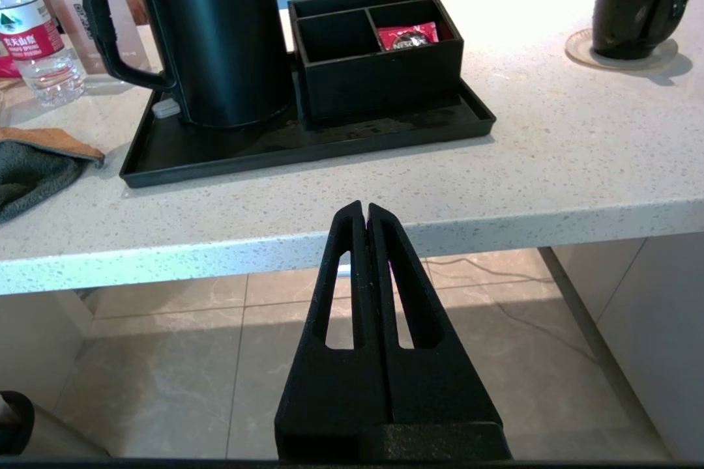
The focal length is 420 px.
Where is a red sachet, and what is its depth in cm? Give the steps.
Position in the image: (398, 36)
Edges: (380, 39), (436, 32)
Size in pixels = √((436 - 380)² + (39 - 32)²) = 56 px
Actual size ≈ 6.2 cm
Distance = focal length · actual size / size in pixels = 420 · 6.2 / 56 = 46.5 cm
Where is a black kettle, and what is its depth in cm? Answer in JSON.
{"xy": [225, 77], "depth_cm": 42.3}
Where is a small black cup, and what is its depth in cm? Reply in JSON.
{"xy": [633, 23], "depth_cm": 46.4}
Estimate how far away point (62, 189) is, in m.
0.408
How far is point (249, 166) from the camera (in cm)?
40.0
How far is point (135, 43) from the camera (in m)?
0.682
